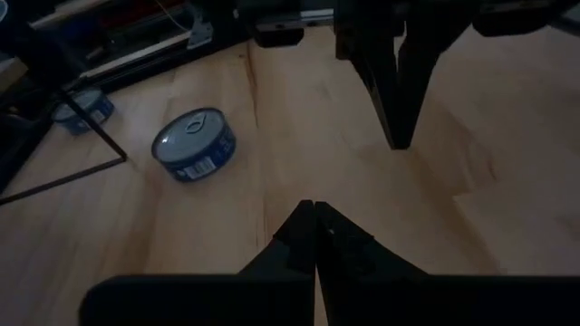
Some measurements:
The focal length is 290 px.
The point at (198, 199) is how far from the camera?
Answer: 28.7 centimetres from the camera.
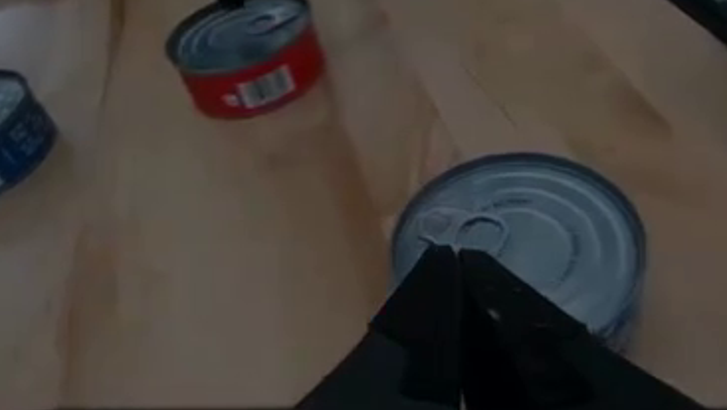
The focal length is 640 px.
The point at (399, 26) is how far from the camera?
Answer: 39.0 centimetres from the camera.
